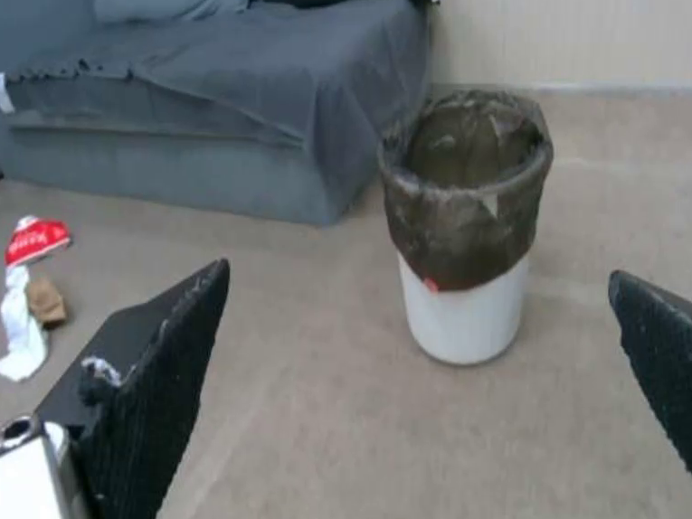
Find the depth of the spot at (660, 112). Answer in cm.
Depth: 119.0 centimeters.
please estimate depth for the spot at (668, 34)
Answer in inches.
Maybe 48.8 inches.
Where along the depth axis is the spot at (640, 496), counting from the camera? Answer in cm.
It's roughly 52.0 centimeters from the lens.
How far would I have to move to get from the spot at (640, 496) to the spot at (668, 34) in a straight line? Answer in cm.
Somewhere around 114.5 centimeters.
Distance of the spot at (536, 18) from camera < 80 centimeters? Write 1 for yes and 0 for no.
0
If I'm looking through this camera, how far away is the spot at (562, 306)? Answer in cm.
Estimated at 76.2 centimeters.
